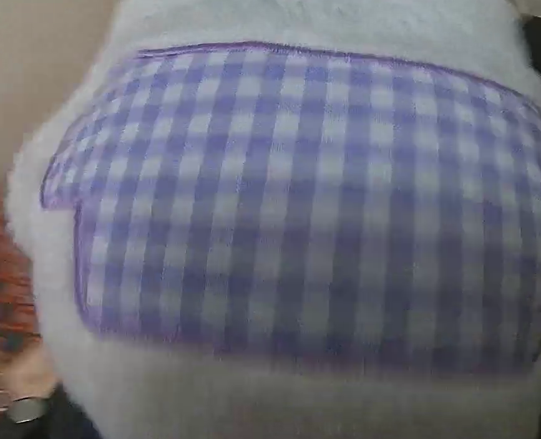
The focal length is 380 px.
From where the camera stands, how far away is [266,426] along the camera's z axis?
0.061 metres

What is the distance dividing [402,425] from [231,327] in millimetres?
35

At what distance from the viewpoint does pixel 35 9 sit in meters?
0.433

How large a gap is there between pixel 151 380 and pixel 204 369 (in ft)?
0.036

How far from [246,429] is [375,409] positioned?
23 millimetres

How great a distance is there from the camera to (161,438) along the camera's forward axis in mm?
63

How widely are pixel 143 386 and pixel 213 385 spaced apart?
0.046ft

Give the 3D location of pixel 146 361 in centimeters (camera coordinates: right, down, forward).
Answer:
(-2.3, 2.6, 6.3)

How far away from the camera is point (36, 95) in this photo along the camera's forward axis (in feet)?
1.663

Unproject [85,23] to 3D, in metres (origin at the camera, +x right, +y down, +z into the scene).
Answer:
(-0.296, -0.292, 0.492)

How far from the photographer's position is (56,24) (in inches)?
18.35

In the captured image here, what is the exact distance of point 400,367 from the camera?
59 mm

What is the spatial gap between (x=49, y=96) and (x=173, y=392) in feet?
2.001

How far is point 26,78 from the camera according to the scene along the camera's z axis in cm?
48.3

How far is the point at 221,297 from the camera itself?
0.201 ft

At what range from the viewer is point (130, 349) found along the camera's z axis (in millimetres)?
64

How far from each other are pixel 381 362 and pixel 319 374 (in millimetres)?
10

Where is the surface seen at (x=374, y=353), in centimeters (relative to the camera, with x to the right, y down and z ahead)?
(1.6, 2.2, 5.8)
